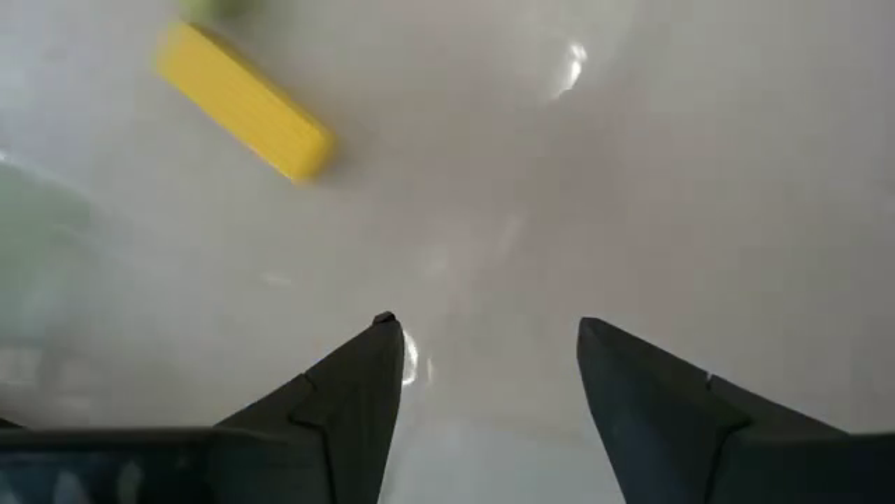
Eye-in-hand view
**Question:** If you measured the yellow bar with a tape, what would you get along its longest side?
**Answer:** 8.3cm

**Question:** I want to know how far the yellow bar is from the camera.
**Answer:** 19.4cm

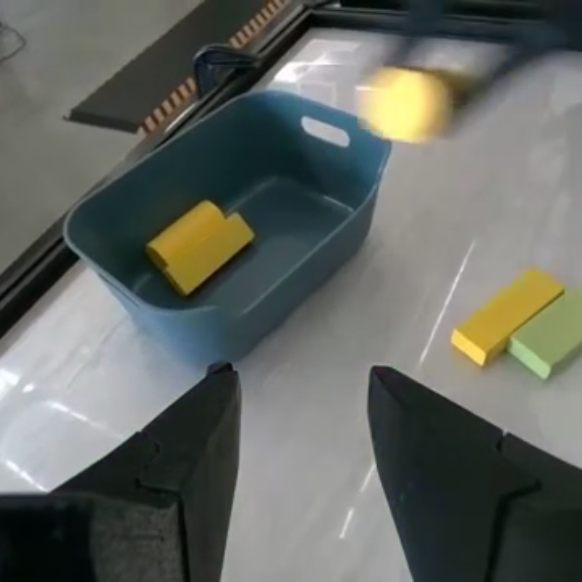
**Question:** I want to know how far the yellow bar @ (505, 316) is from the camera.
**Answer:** 32.8cm

